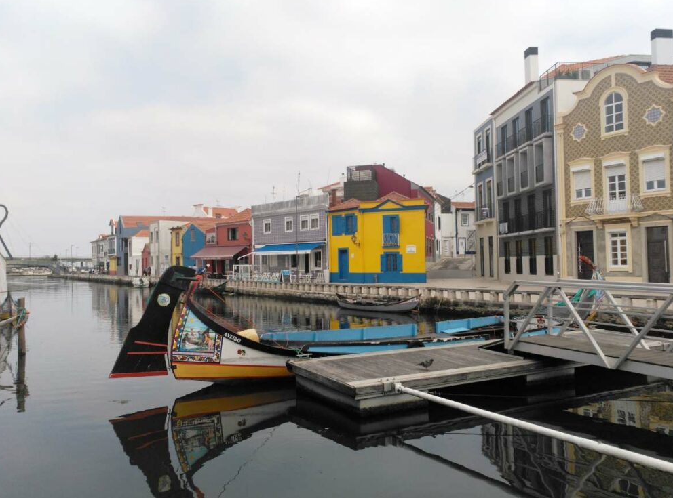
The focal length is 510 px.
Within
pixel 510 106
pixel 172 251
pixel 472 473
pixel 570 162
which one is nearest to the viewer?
pixel 472 473

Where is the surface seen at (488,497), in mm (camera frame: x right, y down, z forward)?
(2102, 3453, 7028)

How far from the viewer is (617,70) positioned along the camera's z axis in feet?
86.3

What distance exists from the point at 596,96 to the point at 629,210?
6435 millimetres

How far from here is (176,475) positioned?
7.94 meters

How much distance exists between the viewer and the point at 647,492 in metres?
6.95

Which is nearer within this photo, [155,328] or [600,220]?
[155,328]

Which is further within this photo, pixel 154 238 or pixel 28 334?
pixel 154 238

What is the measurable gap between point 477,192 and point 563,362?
104 feet

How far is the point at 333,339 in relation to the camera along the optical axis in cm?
1486

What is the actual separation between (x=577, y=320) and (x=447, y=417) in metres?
3.14

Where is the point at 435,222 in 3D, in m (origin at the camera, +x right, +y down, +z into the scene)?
(11.40, -3.05, 58.57)

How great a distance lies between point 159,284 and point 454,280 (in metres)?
30.0

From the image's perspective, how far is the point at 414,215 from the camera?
38.0 m

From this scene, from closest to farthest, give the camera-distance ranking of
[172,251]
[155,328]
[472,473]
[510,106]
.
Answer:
1. [472,473]
2. [155,328]
3. [510,106]
4. [172,251]

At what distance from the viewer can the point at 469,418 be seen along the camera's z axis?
33.8 ft

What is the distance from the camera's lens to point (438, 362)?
11773mm

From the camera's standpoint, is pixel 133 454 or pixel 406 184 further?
pixel 406 184

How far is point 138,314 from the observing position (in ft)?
108

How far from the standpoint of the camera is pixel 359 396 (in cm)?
949

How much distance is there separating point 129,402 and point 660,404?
11954mm

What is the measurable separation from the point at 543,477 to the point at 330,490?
319cm

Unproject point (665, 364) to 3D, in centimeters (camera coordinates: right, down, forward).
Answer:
(572, 201, 882)
